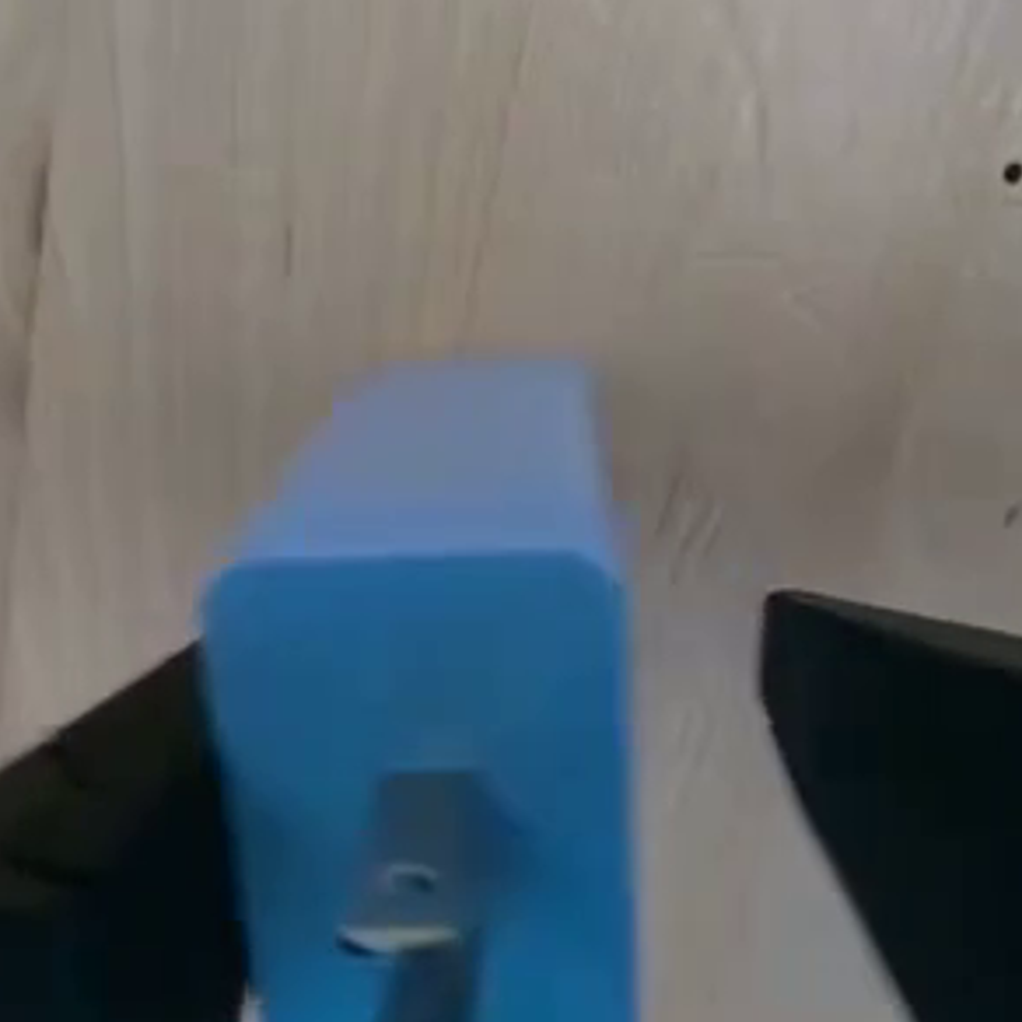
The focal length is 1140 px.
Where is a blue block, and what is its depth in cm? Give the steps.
Pixel: (418, 593)
Opposite edges: (213, 734), (626, 722)
Size in the image = √((626 - 213)² + (734 - 722)²) = 413 px
Real size ≈ 2.5 cm
Distance from the camera = focal length × real size / size in the image = 1140 × 2.5 / 413 = 6.9 cm
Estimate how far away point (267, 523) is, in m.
0.074
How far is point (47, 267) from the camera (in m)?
0.124
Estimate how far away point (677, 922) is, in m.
0.139
